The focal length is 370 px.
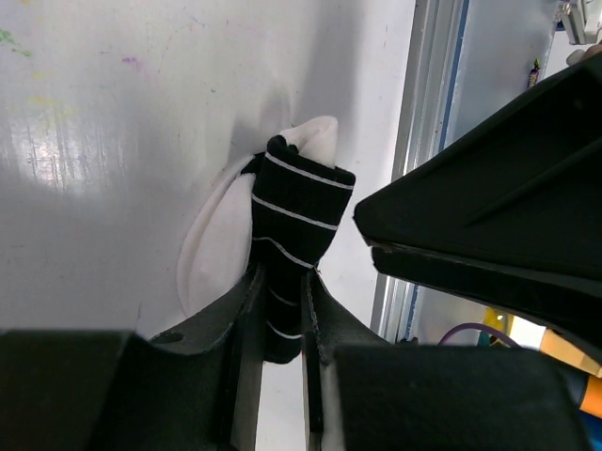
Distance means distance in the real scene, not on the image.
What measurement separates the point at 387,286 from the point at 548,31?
567mm

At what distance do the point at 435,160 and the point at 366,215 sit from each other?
2.9 cm

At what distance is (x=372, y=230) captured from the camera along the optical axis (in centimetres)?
12.3

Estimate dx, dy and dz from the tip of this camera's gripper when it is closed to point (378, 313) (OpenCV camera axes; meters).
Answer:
(0.071, 0.053, 0.154)

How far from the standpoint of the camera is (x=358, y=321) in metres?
0.09

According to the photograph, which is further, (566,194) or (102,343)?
(566,194)

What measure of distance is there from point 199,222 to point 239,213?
0.050 feet

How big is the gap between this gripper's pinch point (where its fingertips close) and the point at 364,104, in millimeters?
113

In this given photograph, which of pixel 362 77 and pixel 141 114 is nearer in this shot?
pixel 141 114

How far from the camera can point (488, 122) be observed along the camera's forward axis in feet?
0.38

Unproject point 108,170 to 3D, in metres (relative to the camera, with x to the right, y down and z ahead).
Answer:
(-0.055, -0.017, 0.106)

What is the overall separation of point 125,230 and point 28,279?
1.11 inches

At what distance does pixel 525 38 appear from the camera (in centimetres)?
47.1

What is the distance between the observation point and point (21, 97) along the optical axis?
0.09 meters

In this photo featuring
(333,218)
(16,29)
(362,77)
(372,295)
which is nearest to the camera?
(16,29)

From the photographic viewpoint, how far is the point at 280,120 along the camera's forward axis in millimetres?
157

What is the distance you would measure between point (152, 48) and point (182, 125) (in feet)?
0.08

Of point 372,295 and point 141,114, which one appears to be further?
point 372,295

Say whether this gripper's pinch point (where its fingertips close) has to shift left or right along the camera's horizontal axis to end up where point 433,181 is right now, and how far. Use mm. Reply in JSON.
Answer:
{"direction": "right", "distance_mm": 50}

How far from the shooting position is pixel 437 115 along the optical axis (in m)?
0.29

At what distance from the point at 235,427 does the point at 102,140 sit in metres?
0.08

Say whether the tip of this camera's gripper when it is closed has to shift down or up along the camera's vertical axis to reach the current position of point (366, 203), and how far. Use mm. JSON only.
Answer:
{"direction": "up", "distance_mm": 26}

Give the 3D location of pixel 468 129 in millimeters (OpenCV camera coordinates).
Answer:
(166, -97, 359)

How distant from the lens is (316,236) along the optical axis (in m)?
0.13

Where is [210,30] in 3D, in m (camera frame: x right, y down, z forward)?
(-0.029, -0.065, 0.120)

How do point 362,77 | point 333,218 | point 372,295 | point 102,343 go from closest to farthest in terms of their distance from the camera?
point 102,343
point 333,218
point 362,77
point 372,295

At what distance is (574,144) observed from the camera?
0.359 ft
